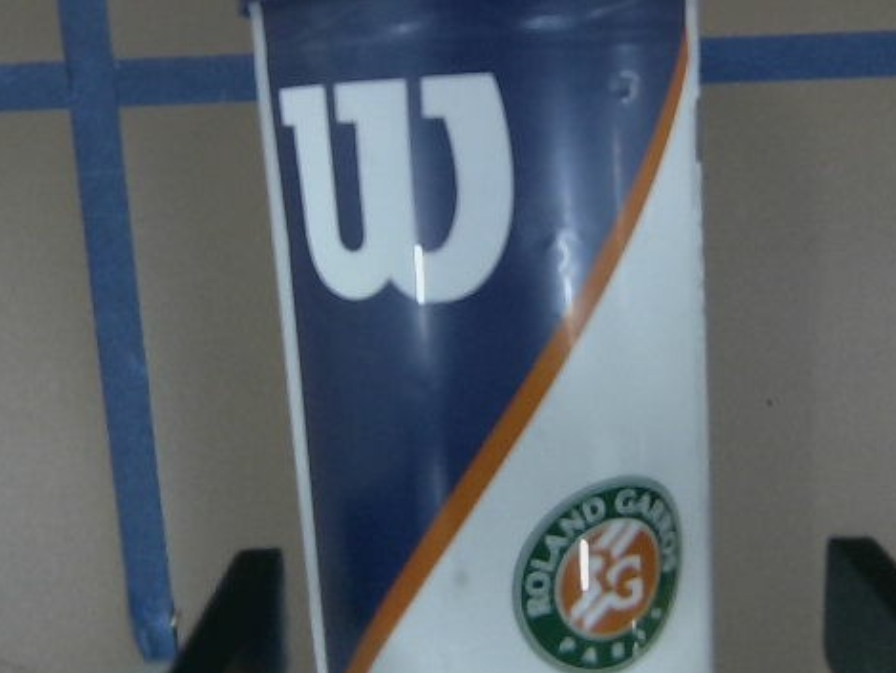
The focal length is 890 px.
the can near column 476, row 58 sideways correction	Left 1.3 cm
